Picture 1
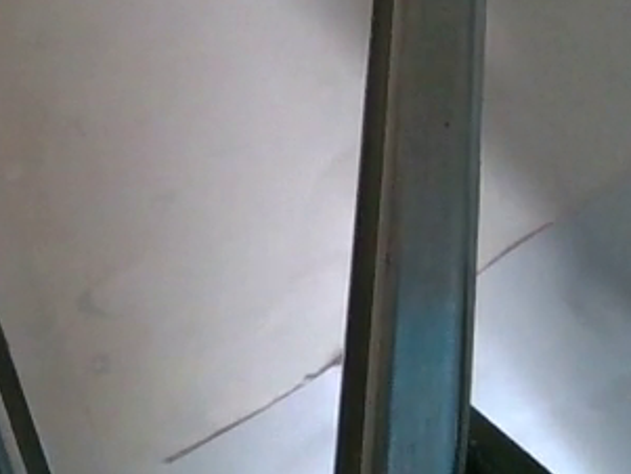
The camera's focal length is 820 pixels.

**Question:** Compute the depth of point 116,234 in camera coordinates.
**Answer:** About 228mm.

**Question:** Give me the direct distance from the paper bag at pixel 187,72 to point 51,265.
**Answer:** About 76mm.

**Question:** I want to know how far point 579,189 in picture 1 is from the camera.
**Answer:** About 177mm.

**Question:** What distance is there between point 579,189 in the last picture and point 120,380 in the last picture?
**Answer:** About 137mm.

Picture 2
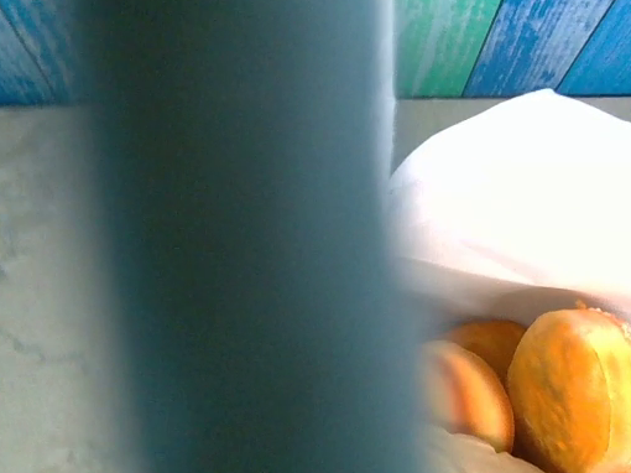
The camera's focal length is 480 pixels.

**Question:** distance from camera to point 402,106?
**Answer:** About 446mm.

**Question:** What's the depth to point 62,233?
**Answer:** About 381mm.

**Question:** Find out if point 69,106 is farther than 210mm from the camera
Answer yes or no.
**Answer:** Yes.

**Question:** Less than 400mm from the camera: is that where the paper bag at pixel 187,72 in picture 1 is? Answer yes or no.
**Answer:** Yes.

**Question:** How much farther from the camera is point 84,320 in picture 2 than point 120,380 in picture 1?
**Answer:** 115mm.

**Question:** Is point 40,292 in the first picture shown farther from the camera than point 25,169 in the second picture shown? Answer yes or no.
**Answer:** No.

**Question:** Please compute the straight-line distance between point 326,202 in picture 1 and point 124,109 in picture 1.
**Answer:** About 62mm.

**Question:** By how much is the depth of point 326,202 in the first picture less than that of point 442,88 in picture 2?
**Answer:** 259mm.

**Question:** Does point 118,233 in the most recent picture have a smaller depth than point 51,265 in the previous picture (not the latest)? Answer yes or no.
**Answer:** No.

